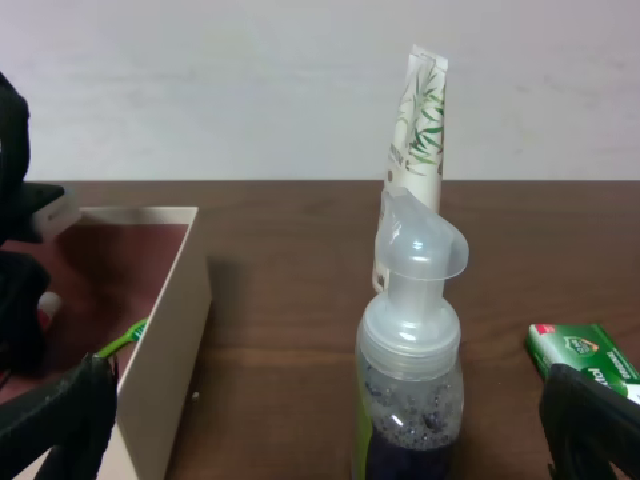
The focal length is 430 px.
### Which way should the wrist camera pan, right or left, to bring the toothbrush @ column 115, row 346 to the middle of the image?
Options: right | left
left

### To come at the toothbrush @ column 115, row 346 from its side facing the gripper, should you approach it from its right or left, in the camera's view?
Options: left | right
right

### Swinging the camera left or right: which one points it more away from the green box @ column 578, row 346?
Options: left | right
left

